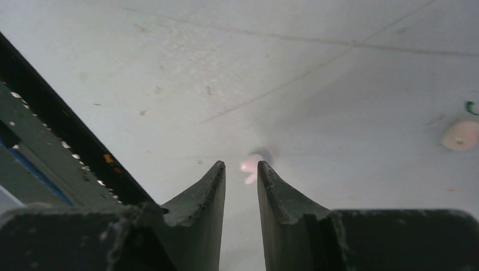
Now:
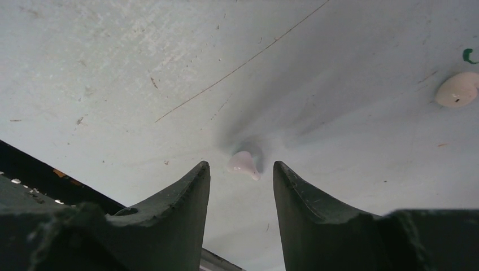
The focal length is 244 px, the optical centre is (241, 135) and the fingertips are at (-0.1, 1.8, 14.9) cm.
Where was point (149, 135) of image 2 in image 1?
[192, 134]
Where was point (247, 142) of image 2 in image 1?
[269, 154]
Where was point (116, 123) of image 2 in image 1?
[170, 119]
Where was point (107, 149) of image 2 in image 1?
[156, 141]
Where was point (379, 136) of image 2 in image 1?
[389, 170]
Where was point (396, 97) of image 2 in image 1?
[405, 134]
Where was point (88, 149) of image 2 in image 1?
[141, 138]
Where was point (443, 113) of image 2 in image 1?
[448, 155]
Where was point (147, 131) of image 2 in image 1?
[192, 131]
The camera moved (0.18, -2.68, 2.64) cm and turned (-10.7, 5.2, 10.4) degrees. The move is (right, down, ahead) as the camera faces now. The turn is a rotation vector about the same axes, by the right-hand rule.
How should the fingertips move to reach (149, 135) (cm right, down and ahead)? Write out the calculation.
In image 1: (192, 134)
Lens distortion: small
Corrected for the turn = (192, 134) rotated by (10.7, -5.2, -10.4) degrees = (164, 99)
Parallax in y = 99 - 135 = -36 px
Pixels from centre = 99 - 135 = -36 px
Depth = (focal length · move down - pixels from centre · move ahead) / parallax = (244 · (-2.68) - (-36) · 2.64) / (-36) = (-653.92 - (-95.04)) / (-36) = -558.88 / (-36) = 15.5 cm
Right of the camera = (x - centre x) · depth / focal length = (149 - 241) · 15.5 / 244 = -5.8 cm
Down from the camera = (y - centre y) · depth / focal length = (135 - 135) · 15.5 / 244 = 0.0 cm
Offset = (right, down, depth) - fingertips = (-5.8, 0.0, 15.5) - (-0.1, 1.8, 14.9) = (-5.7, -1.8, 0.6) cm
Between the fingers? no
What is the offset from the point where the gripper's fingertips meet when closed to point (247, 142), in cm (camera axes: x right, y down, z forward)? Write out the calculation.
In image 1: (269, 154)
Lens distortion: small
Corrected for the turn = (269, 154) rotated by (10.7, -5.2, -10.4) degrees = (246, 105)
Parallax in y = 105 - 142 = -37 px
Pixels from centre = 105 - 135 = -30 px
Depth = (focal length · move down - pixels from centre · move ahead) / parallax = (244 · (-2.68) - (-30) · 2.64) / (-37) = (-653.92 - (-79.2)) / (-37) = -574.72 / (-37) = 15.5 cm
Right of the camera = (x - centre x) · depth / focal length = (247 - 241) · 15.5 / 244 = 0.4 cm
Down from the camera = (y - centre y) · depth / focal length = (142 - 135) · 15.5 / 244 = 0.4 cm
Offset = (right, down, depth) - fingertips = (0.4, 0.4, 15.5) - (-0.1, 1.8, 14.9) = (0.5, -1.4, 0.6) cm
Between the fingers? maybe
